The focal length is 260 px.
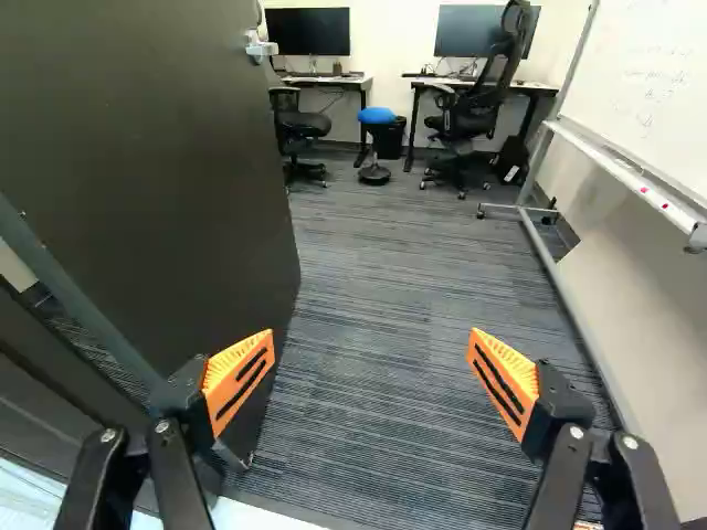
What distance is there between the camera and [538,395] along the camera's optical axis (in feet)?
0.373

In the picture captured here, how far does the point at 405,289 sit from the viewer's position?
56.30 inches

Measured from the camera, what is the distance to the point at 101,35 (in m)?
0.311

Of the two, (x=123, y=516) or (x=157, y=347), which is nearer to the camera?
(x=123, y=516)

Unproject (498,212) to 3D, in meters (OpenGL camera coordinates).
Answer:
(1.087, 0.509, -2.100)

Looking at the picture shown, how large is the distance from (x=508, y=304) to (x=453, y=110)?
1529 mm

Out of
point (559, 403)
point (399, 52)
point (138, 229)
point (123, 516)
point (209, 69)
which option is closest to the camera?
point (123, 516)

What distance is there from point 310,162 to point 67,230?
9.535ft

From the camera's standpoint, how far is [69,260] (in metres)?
0.302

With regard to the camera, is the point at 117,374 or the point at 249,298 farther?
the point at 249,298

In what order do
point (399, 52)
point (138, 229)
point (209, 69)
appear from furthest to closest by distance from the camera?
point (399, 52)
point (209, 69)
point (138, 229)

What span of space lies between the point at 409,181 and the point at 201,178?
229.5 centimetres

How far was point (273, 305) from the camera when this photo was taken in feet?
3.352

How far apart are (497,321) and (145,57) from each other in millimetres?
1429

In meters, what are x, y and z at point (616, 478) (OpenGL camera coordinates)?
(0.098, -0.078, -0.097)

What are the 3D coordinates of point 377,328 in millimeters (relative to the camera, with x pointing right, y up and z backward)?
(67, -246, -1238)

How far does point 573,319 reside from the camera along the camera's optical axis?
1.190m

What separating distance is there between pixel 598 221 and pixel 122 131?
2028 millimetres

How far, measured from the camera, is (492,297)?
1.391 m

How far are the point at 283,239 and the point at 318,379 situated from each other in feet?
1.949

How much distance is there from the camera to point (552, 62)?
7.829 feet

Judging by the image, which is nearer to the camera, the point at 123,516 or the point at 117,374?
the point at 123,516

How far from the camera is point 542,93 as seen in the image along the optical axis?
89.62 inches
